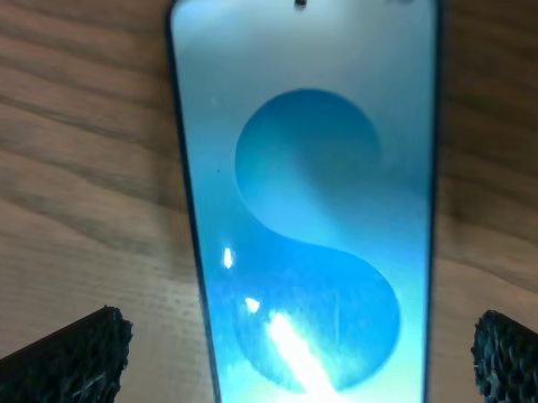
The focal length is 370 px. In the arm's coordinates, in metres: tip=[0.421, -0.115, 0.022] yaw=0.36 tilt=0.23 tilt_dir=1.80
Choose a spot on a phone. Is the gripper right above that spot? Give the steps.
Phone: pixel (305, 74)
Spot straight below the gripper: (299, 287)
Gap right in the picture ~ 0.001 m
Gap up in the picture ~ 0.066 m
Picture right, in the arm's axes = (cos(yaw), sin(yaw)) = (cos(0.36), sin(0.36)) = (0.936, 0.352)
Picture up, in the arm's axes = (-sin(yaw), cos(yaw)) = (-0.352, 0.936)
Move = gap right * picture right + gap up * picture up = 0.001 * (0.936, 0.352) + 0.066 * (-0.352, 0.936) = (-0.022, 0.062) m
Goal = tip + move = (0.421, -0.115) + (-0.022, 0.062) = (0.399, -0.053) m
Distance to move = sqrt((-0.022)**2 + 0.062**2) = 0.066 m
Lined up (within 0.02 m)? 0.066 >= 0.02, so no
